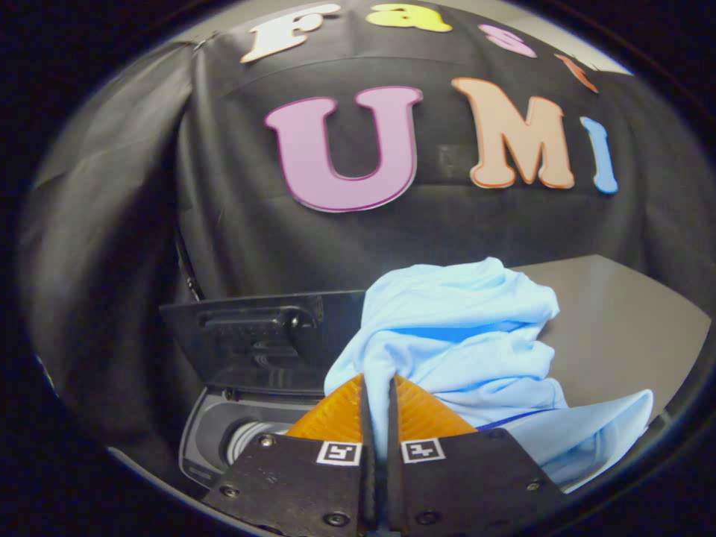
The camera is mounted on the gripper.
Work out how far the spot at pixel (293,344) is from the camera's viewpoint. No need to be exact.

29 centimetres

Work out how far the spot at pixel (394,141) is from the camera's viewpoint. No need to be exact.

38 centimetres

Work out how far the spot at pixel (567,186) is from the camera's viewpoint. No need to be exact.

39 centimetres

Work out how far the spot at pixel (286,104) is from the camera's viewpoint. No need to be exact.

36 centimetres

